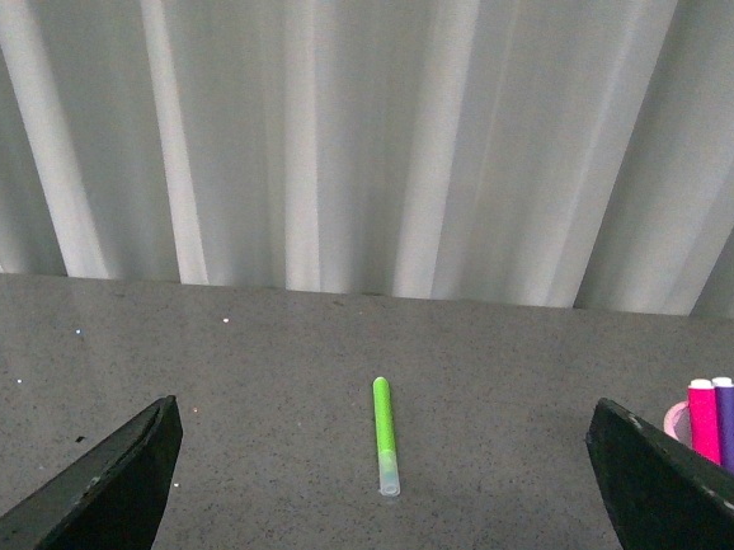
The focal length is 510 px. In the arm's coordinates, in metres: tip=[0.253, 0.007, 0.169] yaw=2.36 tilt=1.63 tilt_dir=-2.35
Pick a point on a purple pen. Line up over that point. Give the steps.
Purple pen: at (724, 388)
Going straight down, the gripper lands: below the picture
Offset right in the picture ≈ 0.274 m
Offset up in the picture ≈ 0.211 m
Picture right, in the arm's axes = (cos(yaw), sin(yaw)) = (cos(2.36), sin(2.36)) = (-0.710, 0.704)
Picture up, in the arm's axes = (-sin(yaw), cos(yaw)) = (-0.704, -0.710)
Move = offset right × picture right + offset up × picture up = 0.274 × (-0.710, 0.704) + 0.211 × (-0.704, -0.710) = (-0.343, 0.043) m
Goal = tip + move = (0.253, 0.007) + (-0.343, 0.043) = (-0.090, 0.050) m
Distance to move = √((-0.343)² + 0.043²) = 0.346 m
Lined up already (within 0.02 m)? 0.346 ≥ 0.02, so no
